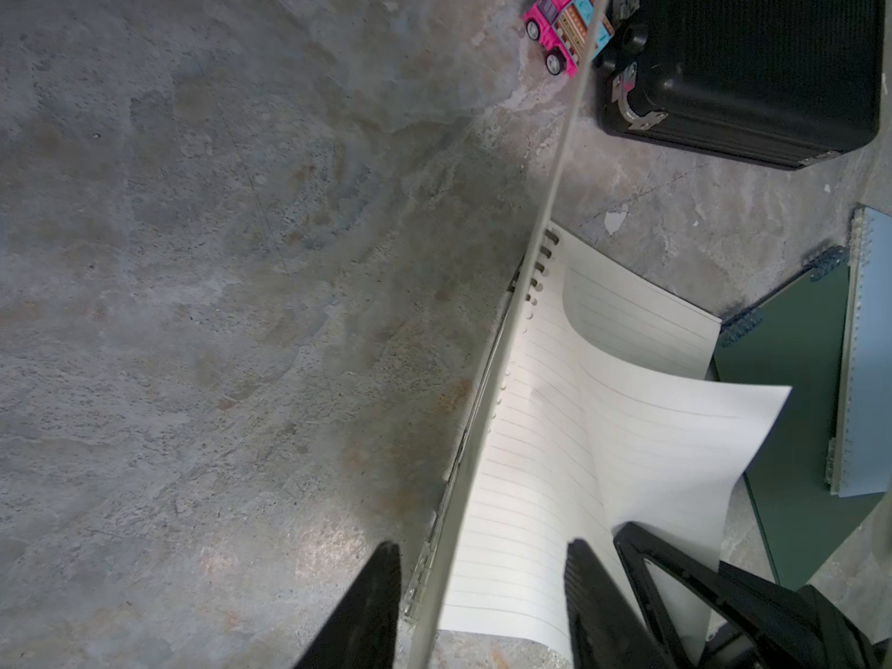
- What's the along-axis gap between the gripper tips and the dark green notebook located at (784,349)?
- 23.7 centimetres
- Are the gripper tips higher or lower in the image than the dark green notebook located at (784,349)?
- lower
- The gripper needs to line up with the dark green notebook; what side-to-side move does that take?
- right 27.4 centimetres
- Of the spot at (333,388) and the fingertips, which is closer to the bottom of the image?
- the fingertips
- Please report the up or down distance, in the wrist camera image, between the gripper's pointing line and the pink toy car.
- up 14.3 centimetres
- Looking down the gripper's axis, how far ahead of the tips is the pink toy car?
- 21.8 centimetres
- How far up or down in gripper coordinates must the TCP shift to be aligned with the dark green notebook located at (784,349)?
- down 7.1 centimetres
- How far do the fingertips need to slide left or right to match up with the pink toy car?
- right 5.0 centimetres
